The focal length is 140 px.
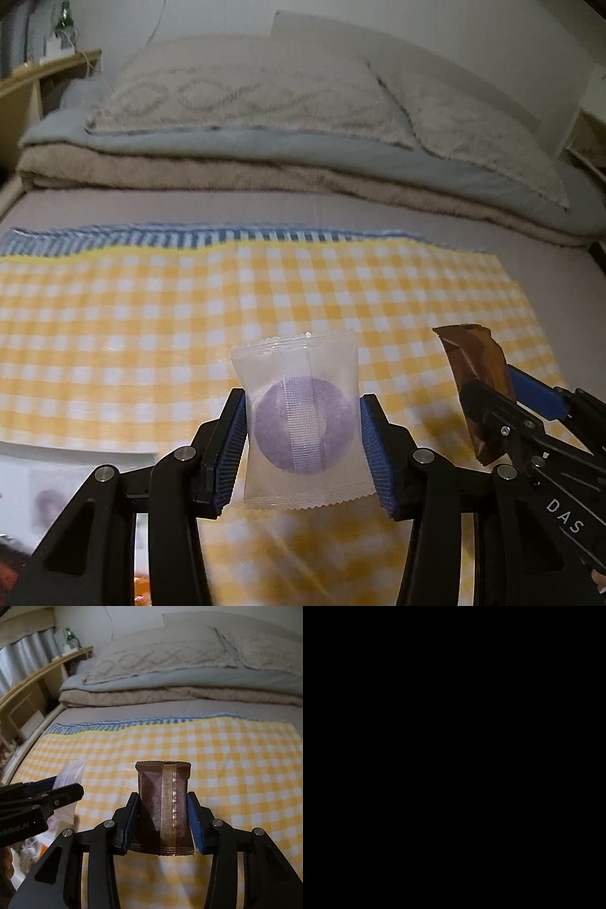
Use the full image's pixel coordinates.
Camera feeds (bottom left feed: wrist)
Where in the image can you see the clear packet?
(69,774)

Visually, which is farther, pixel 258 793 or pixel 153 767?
pixel 258 793

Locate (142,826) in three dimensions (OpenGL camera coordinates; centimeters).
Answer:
(-0.8, -5.2, -10.0)

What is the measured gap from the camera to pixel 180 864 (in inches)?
6.67

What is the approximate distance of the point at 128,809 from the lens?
9.0 centimetres

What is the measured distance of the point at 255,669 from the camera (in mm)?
364

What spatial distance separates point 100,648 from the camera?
2.594 ft

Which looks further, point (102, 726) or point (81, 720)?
point (81, 720)

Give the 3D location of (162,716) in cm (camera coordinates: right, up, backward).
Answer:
(3.4, 12.9, -44.9)

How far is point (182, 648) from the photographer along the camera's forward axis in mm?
472

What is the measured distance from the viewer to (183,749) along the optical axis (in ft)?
1.027

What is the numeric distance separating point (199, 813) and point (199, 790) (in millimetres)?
171

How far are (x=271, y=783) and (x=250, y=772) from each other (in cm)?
5.2

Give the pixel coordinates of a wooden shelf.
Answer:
(31, 694)

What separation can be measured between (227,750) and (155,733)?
184mm

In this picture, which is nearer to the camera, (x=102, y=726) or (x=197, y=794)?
(x=197, y=794)

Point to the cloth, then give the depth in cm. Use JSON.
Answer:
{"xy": [247, 780], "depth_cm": 22.5}

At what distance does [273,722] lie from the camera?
0.290 metres

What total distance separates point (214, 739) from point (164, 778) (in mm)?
242

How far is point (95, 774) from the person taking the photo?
1.113 feet
